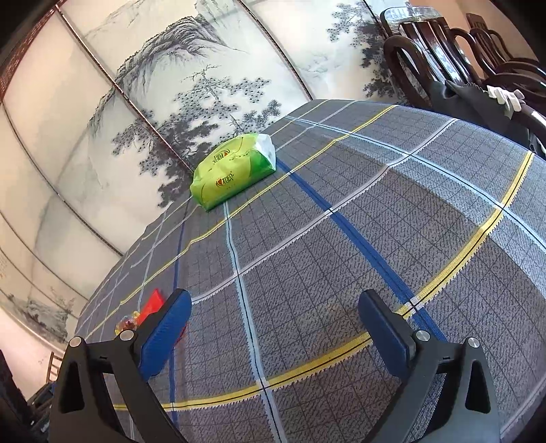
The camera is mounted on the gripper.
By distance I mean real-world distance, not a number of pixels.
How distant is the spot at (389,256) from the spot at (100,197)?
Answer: I get 867 millimeters.
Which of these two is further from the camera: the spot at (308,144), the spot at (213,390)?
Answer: The spot at (308,144) is further.
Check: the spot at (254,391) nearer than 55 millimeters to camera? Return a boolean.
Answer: false
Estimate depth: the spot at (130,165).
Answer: The depth is 564 millimeters.
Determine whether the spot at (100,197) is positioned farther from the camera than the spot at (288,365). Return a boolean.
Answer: true
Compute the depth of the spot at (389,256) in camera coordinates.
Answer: Looks like 122 millimeters.
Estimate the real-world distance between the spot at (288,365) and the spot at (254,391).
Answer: About 31 millimeters apart.
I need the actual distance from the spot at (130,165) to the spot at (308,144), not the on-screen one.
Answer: That's roughly 605 millimeters.
